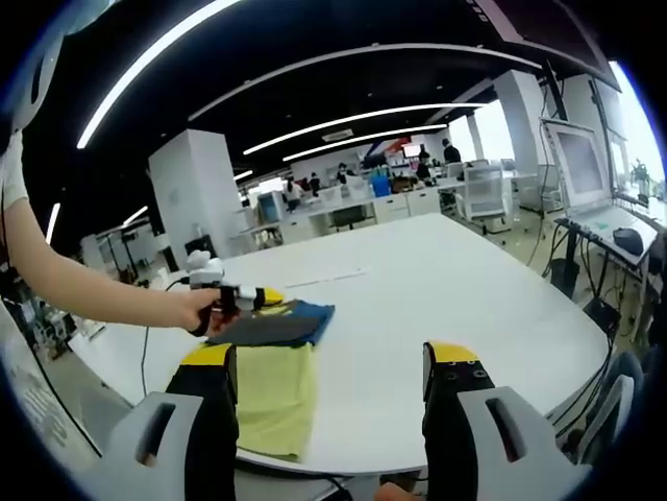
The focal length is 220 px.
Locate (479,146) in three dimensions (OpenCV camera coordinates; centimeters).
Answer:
(468.5, -324.4, 510.2)

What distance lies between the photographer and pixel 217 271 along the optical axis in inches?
14.20

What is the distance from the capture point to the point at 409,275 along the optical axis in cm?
59.7

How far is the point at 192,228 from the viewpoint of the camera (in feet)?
9.356

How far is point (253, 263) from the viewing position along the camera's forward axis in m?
1.151

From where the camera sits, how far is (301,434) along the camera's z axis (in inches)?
8.78

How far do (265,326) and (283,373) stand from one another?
184 mm

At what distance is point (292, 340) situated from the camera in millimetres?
438

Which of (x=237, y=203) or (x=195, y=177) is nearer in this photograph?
(x=195, y=177)

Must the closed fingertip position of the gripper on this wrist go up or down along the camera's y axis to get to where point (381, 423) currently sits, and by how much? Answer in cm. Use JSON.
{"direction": "down", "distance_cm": 17.1}

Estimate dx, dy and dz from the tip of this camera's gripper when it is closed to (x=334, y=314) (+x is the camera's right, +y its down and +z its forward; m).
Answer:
(0.001, 0.097, 0.388)

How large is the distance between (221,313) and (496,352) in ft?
1.557

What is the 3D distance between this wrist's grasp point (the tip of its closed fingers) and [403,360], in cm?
25.5

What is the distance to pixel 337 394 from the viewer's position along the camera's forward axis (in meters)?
0.291

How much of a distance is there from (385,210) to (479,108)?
5486mm

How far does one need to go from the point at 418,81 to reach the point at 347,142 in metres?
2.763

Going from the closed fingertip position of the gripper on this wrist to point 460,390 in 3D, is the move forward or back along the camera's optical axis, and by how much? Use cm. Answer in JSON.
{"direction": "back", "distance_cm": 6.2}

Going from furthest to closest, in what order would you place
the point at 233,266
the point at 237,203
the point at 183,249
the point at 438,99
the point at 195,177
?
the point at 438,99
the point at 237,203
the point at 183,249
the point at 195,177
the point at 233,266

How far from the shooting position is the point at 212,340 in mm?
484

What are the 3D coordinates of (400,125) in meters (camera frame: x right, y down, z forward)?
(2.120, -3.705, 5.529)

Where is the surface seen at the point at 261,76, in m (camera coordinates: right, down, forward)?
(-0.873, -2.243, 2.084)

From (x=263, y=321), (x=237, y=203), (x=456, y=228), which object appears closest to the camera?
(x=263, y=321)

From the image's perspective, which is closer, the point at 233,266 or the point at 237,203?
the point at 233,266

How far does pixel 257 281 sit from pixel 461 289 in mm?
734

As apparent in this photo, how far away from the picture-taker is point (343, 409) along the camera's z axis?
0.850 ft

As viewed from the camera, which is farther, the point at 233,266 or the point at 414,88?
the point at 414,88

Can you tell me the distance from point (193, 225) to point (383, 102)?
4794 millimetres
